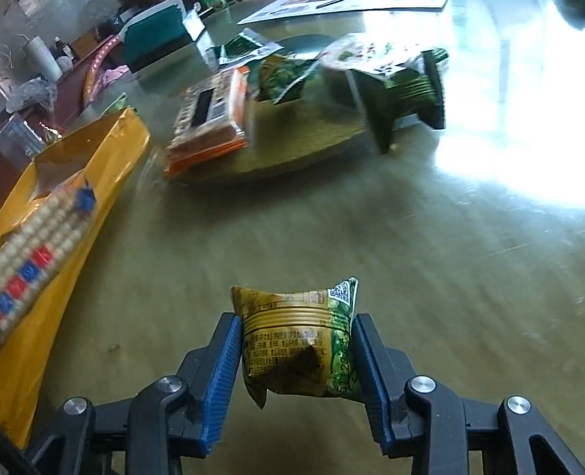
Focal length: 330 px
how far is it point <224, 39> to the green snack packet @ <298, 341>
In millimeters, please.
That's roughly 483 mm.
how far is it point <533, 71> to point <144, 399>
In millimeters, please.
That's roughly 326 mm.
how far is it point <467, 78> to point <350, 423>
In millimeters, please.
That's roughly 258 mm.
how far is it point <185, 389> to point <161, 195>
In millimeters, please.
That's roughly 238 mm.
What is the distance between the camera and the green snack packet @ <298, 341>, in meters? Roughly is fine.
Looks like 0.10 m.
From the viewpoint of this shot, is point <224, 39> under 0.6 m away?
yes
